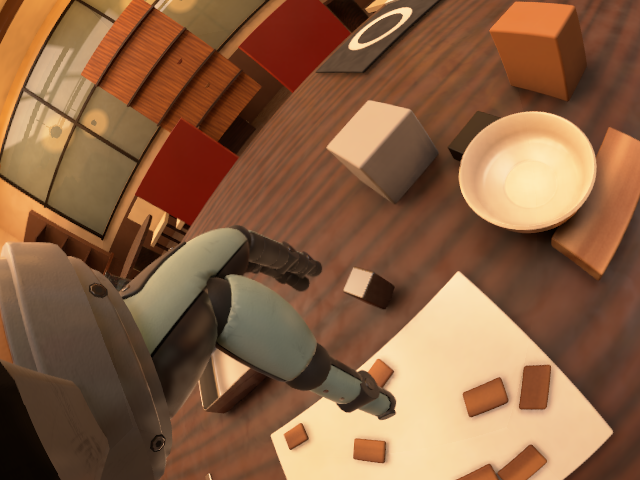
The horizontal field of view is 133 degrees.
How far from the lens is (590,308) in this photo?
12.1 cm

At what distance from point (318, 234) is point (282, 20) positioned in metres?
1.246

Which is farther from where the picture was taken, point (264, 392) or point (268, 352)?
point (264, 392)

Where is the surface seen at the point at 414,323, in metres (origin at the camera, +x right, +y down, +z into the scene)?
(0.077, 0.068, 0.210)

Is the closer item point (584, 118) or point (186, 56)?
point (584, 118)

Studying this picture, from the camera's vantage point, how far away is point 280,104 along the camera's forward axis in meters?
3.570

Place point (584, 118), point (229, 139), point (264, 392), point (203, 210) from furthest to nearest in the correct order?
point (229, 139) → point (203, 210) → point (264, 392) → point (584, 118)

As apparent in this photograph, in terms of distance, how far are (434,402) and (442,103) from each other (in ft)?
1.106

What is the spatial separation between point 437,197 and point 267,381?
28.7 centimetres

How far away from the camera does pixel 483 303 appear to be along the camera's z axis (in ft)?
0.582

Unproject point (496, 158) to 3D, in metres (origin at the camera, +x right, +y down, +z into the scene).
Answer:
(0.163, -0.075, 0.212)

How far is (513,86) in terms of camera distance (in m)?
0.235

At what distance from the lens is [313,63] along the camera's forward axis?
120.2 cm

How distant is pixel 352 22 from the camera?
7.506 ft

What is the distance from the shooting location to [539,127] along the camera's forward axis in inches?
6.91

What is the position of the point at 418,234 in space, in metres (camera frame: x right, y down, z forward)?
(0.095, -0.005, 0.256)

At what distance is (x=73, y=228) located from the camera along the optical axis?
3.725m

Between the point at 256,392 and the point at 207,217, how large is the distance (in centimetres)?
56.6

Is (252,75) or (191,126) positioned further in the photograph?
(252,75)

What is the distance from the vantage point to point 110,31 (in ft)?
6.495

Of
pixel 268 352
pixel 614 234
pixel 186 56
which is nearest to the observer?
pixel 268 352

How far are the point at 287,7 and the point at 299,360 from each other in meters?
1.476

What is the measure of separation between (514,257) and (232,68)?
374.2cm
